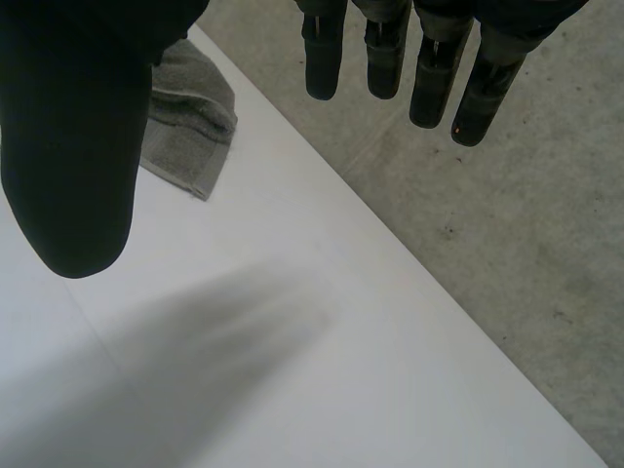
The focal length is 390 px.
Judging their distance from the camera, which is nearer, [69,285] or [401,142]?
[69,285]

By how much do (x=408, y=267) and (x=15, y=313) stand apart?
1.701ft

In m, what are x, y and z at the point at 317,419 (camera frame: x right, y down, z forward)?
(0.007, 0.141, 0.285)

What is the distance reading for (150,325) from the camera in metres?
0.26

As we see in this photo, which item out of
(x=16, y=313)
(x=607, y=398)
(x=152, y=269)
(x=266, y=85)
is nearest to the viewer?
(x=16, y=313)

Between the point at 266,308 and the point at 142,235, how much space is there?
0.389 ft

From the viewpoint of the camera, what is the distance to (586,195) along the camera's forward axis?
0.54 m

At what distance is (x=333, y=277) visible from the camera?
44.2cm

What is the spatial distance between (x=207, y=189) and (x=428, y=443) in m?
0.33

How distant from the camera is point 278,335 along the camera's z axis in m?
0.32

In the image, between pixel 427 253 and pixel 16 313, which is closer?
pixel 16 313

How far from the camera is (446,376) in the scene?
44.9cm

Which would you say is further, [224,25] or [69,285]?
[224,25]

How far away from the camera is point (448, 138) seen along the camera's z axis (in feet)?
2.05

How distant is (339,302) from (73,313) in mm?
254

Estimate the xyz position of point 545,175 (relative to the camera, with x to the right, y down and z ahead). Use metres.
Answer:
(0.351, -0.083, 0.565)

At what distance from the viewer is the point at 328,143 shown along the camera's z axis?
733mm

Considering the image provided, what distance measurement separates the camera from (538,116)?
55.9cm

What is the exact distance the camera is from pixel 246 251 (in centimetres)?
37.4

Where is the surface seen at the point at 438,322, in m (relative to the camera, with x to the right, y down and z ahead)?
(0.184, 0.130, 0.545)

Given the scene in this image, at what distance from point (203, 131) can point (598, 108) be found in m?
0.53

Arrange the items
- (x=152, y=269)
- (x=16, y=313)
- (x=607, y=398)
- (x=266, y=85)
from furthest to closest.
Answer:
(x=266, y=85), (x=607, y=398), (x=152, y=269), (x=16, y=313)

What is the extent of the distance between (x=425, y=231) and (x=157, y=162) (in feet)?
1.51
